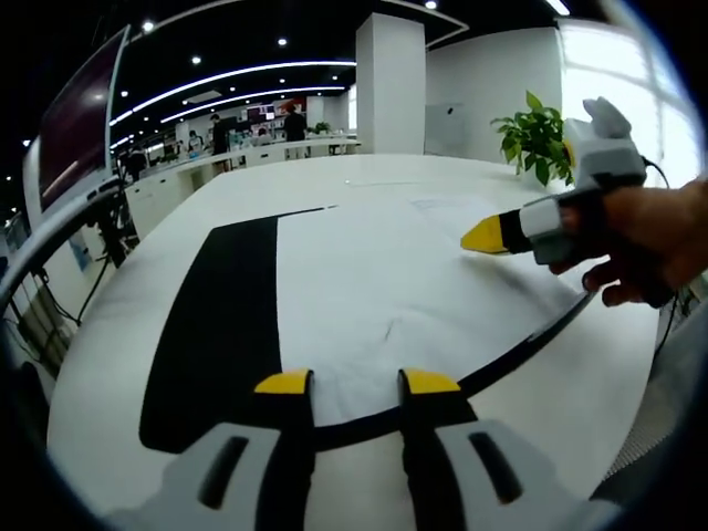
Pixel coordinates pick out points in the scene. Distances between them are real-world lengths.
dist pixel (453, 151) to pixel (417, 108)?
0.86 m

Range to pixel (524, 231)?
0.13 m

distance from camera to pixel (436, 382)?
0.09 m

At what distance from the camera does pixel (453, 151) appear?
2.92 m

please estimate depth for pixel (479, 115)
2.29 m

